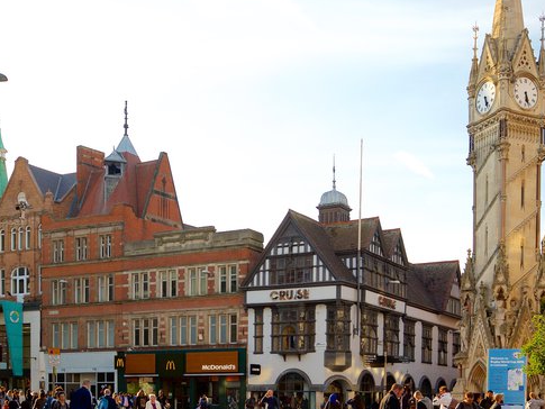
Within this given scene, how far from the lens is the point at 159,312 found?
57769 millimetres

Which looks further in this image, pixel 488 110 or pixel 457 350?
pixel 457 350

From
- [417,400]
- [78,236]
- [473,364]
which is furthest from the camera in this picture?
[78,236]

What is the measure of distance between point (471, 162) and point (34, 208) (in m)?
30.5

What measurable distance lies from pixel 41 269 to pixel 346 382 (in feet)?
79.9

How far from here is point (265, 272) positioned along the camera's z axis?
54.0 metres

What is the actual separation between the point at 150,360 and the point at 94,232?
396 inches

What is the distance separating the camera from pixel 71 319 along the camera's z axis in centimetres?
6174

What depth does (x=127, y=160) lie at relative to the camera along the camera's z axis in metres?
65.5

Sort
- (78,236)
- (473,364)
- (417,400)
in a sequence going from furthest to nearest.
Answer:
(78,236), (473,364), (417,400)

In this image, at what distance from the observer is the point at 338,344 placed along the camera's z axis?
51.0m

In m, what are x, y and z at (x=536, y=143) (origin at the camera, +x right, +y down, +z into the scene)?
(16.61, -3.85, 55.96)

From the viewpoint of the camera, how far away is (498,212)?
5484cm

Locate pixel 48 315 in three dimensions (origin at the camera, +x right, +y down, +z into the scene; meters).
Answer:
(-15.17, 7.54, 62.83)

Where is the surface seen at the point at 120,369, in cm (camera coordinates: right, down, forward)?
(-954, 1040, 5798)

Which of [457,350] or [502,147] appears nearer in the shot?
[502,147]

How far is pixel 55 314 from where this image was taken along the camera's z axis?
2460 inches

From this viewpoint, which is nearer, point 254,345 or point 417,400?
point 417,400

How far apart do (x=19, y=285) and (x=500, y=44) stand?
36.6m

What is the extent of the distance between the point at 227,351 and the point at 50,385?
14.6 meters

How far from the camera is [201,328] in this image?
2203 inches

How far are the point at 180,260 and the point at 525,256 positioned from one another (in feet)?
70.6

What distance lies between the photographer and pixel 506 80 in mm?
55147
